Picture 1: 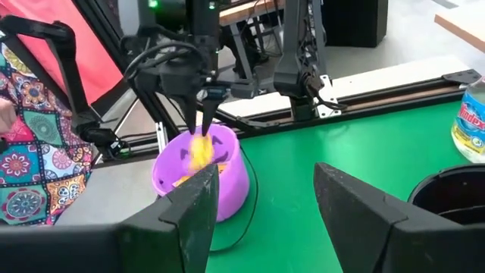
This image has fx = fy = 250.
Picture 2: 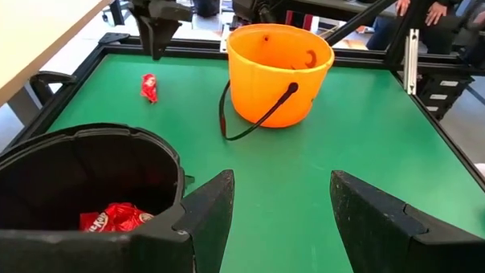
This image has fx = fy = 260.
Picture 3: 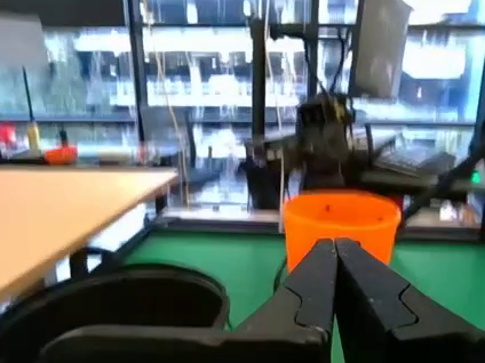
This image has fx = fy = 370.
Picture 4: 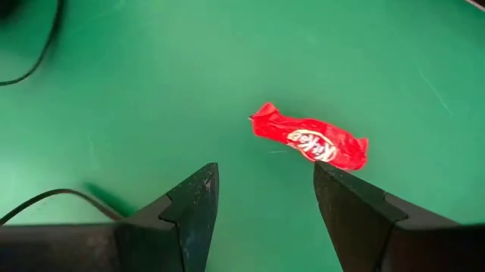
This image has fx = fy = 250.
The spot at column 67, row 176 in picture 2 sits 0.9 feet from the camera.
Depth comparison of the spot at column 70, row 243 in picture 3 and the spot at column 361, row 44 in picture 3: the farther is the spot at column 361, row 44 in picture 3.
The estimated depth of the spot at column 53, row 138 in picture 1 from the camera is 7.6 feet.
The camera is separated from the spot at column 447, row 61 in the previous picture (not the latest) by 10.5 feet.
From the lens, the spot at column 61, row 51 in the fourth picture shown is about 0.7 feet away.
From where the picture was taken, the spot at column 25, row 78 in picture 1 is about 7.2 feet away.
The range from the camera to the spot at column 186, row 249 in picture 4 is 0.2 feet.
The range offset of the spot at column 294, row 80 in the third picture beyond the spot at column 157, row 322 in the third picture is 9.6 feet.
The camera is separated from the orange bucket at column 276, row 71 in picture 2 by 1.2 feet.
